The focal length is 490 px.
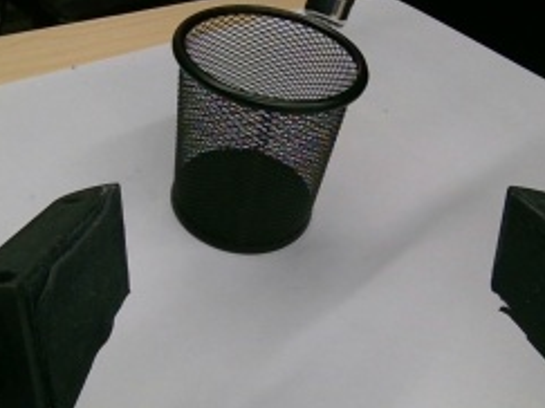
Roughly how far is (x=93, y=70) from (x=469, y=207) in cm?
28.7

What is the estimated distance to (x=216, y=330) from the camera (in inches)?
9.03

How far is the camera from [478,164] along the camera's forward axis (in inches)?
14.32

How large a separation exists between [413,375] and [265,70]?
17.9cm

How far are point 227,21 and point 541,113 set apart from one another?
329 millimetres

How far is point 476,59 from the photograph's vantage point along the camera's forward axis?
494mm

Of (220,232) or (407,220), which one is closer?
(220,232)

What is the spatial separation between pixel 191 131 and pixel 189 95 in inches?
0.68

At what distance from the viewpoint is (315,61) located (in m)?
0.26

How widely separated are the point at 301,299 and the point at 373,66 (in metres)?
0.27

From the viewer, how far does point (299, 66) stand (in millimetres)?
267

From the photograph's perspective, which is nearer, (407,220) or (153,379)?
(153,379)

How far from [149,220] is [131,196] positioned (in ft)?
0.07

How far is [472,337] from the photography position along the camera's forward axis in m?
0.25

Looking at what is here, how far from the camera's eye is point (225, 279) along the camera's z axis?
251 millimetres

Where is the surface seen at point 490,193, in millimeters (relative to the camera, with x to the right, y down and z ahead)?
(154, -7, 341)

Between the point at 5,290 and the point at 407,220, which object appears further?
the point at 407,220

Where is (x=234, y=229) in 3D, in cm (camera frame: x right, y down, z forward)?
(-2.0, 1.4, 25.4)

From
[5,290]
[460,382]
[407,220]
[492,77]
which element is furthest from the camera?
[492,77]

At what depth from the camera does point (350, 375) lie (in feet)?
0.74

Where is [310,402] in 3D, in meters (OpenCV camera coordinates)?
(0.017, 0.088, 0.212)

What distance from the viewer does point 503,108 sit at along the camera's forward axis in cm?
43.2

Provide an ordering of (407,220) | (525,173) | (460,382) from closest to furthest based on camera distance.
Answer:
(460,382)
(407,220)
(525,173)
